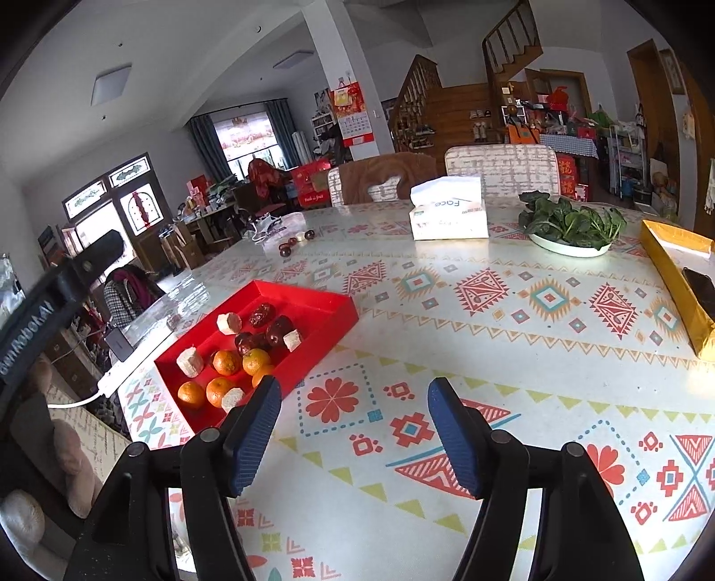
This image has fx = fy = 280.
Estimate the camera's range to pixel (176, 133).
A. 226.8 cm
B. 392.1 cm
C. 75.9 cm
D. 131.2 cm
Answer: B. 392.1 cm
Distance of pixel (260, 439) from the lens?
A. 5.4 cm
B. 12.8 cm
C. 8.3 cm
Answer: C. 8.3 cm
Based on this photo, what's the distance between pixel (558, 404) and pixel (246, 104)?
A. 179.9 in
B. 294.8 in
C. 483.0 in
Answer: B. 294.8 in
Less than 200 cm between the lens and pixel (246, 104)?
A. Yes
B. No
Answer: B. No
